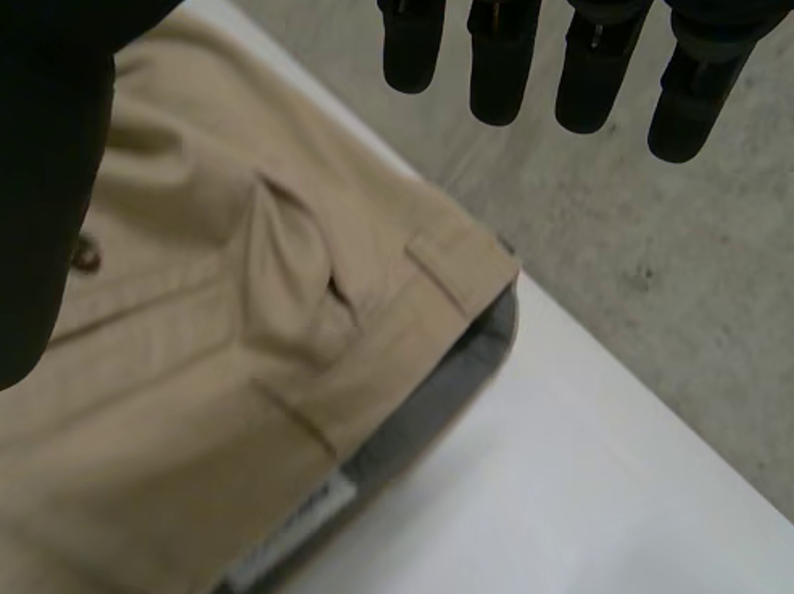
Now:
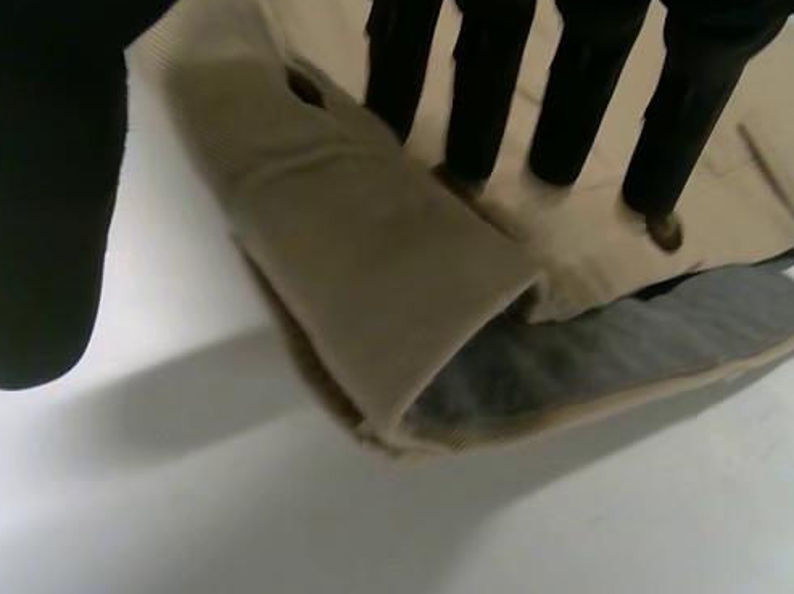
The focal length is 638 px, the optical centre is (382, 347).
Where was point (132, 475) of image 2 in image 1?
out of view
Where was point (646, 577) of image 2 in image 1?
out of view
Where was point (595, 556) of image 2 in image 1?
out of view
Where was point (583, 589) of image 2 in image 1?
out of view
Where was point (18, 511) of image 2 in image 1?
out of view
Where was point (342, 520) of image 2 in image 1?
out of view
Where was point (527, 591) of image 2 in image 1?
out of view
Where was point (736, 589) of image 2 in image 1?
out of view
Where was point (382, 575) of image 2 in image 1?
out of view
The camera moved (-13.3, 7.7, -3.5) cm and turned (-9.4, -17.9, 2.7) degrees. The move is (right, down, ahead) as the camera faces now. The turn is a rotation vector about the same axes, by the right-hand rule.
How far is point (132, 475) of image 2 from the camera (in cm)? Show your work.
Match in image 1: out of view, so can't triangulate
Depth by eye ≈ 13.7 cm
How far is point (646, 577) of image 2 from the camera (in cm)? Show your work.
Match in image 1: out of view, so can't triangulate
Depth by eye ≈ 15.5 cm
